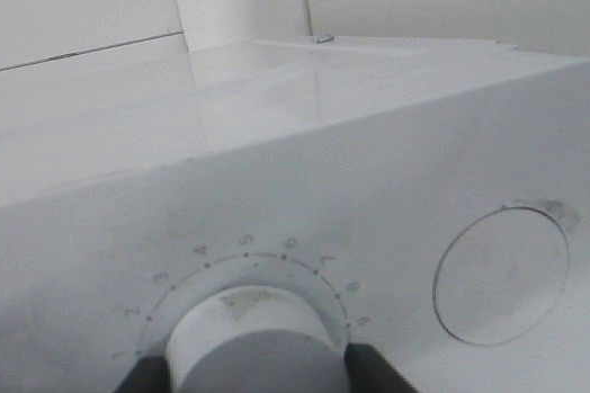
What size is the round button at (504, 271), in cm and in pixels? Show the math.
Physical size ≈ 3.5 cm
Endpoints: (443, 328), (557, 224)
Size in the image = sqrt((557 - 443)^2 + (328 - 224)^2) = 154 px
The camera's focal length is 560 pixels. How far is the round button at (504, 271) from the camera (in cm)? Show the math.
Depth = focal length * physical size / size in the image = 560 * 3.5 / 154 = 12.7 cm
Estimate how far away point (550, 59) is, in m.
0.126
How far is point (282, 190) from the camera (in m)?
0.114
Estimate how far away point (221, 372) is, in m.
0.105
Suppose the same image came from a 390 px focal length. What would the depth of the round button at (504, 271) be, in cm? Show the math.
Depth = focal length * physical size / size in the image = 390 * 3.5 / 154 = 8.9 cm
